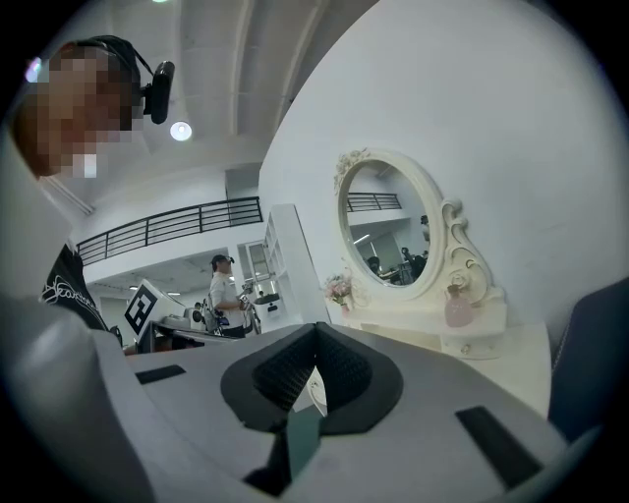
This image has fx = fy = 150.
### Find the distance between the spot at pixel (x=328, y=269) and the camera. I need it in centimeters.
Roughly 112.4 cm from the viewpoint.

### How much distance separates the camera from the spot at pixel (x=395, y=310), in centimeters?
The spot at pixel (x=395, y=310) sits about 58.0 cm away.

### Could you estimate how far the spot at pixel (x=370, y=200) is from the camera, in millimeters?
That's 640 mm.

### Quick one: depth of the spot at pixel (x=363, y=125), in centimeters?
Approximately 52.8 cm.

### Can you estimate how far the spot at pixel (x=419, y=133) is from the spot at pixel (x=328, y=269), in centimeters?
I'd say 96.7 cm.

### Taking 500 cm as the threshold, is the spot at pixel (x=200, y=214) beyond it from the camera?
No

